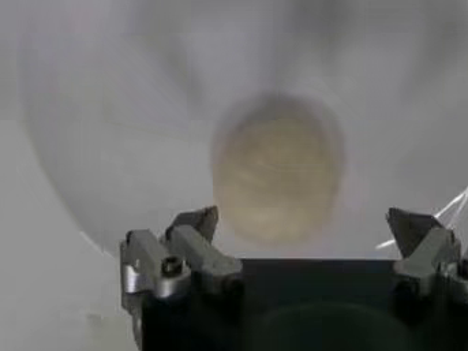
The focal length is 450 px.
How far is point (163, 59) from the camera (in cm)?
27.7
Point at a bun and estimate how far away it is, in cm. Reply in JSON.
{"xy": [279, 167], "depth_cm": 29.5}
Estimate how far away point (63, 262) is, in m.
0.282
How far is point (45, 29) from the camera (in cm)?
25.8
